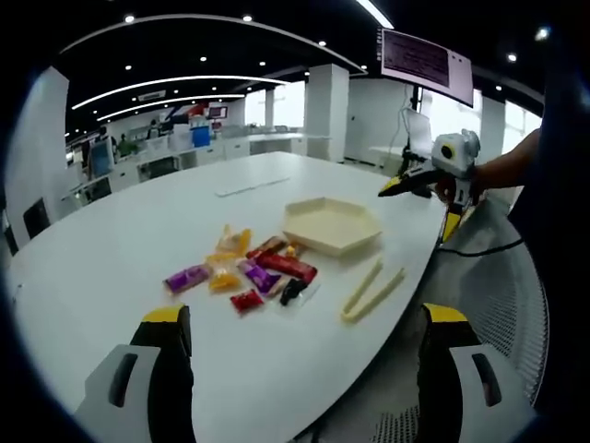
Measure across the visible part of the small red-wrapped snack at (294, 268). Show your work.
Physical size ≈ 9.3 cm
Edges: (261, 255), (314, 276)
Size in the image = √((314 − 261)² + (276 − 255)²) = 57 px
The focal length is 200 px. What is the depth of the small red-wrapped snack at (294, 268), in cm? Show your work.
Distance from the camera = focal length × physical size ÷ size in the image = 200 × 9.3 ÷ 57 = 32.6 cm
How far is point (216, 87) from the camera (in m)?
4.992
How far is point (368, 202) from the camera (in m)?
0.578
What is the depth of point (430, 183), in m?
0.296
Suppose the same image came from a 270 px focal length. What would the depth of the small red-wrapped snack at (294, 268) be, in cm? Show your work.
Distance from the camera = focal length × physical size ÷ size in the image = 270 × 9.3 ÷ 57 = 44.1 cm
